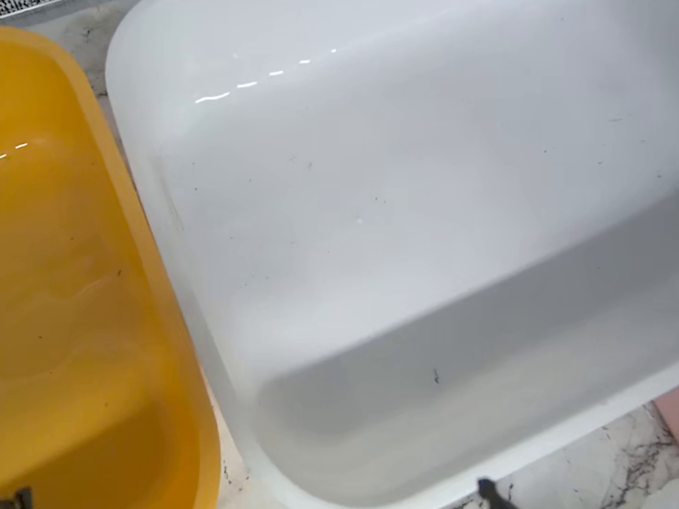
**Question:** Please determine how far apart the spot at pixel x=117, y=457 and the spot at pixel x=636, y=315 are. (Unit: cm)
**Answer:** Approximately 28.1 cm.

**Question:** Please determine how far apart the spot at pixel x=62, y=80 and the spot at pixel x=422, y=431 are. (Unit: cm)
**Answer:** Approximately 23.8 cm.

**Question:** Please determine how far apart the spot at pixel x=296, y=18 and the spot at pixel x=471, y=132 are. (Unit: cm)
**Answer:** Approximately 12.2 cm.

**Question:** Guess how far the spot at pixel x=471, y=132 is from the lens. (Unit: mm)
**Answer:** It's 299 mm away.

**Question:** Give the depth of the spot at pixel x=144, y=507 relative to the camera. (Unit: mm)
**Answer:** Close to 205 mm.

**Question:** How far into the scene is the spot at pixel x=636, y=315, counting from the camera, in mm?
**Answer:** 291 mm or so.

